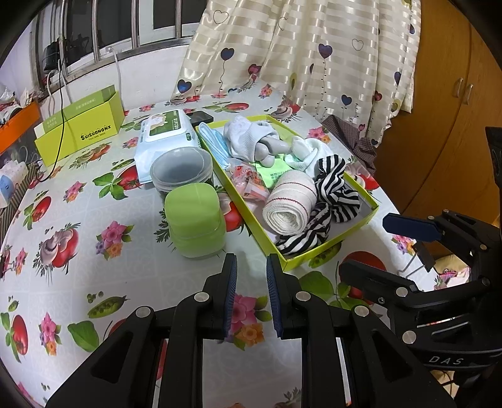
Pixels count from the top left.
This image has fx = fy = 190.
Would rotating the camera to the right push the shallow lime-green box at (339, 237) further from the centre of view? no
From the camera's own point of view, is the wipes pack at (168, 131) toward its right or left? left
If the robot shifts sideways to the camera's left, does it go away from or toward the wipes pack? toward
If the two objects were slid sideways until they lined up along the camera's line of sight, which would be blocked from view, the wipes pack or the green jar? the wipes pack
